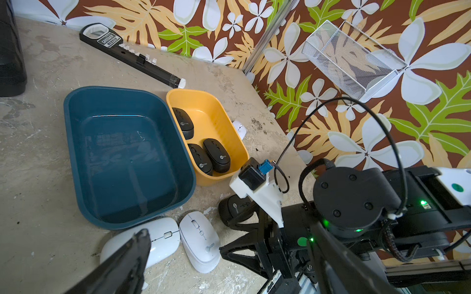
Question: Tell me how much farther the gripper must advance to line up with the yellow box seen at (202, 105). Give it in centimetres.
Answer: 43.3 centimetres along the approach axis.

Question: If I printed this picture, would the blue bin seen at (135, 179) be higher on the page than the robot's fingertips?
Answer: Yes.

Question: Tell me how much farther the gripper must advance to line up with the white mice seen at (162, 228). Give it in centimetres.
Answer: 12.2 centimetres along the approach axis.

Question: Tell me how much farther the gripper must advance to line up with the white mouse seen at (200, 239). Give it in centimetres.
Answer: 12.5 centimetres along the approach axis.

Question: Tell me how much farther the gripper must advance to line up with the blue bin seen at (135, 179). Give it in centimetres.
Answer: 18.6 centimetres along the approach axis.

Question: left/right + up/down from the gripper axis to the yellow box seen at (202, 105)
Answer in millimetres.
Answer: To line the gripper up with the yellow box seen at (202, 105) in its own frame, it should move 96 millimetres left and 40 millimetres down.

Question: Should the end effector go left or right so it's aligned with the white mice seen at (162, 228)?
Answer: I'm going with left.

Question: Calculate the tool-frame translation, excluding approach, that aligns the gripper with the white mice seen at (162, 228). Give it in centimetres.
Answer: Move the gripper 11.7 centimetres left and 15.1 centimetres down.

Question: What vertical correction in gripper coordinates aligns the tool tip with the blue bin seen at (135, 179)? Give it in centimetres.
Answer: The up/down offset of the blue bin seen at (135, 179) from the tool axis, in the gripper's frame, is 10.6 centimetres down.

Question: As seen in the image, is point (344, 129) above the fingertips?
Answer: Yes.

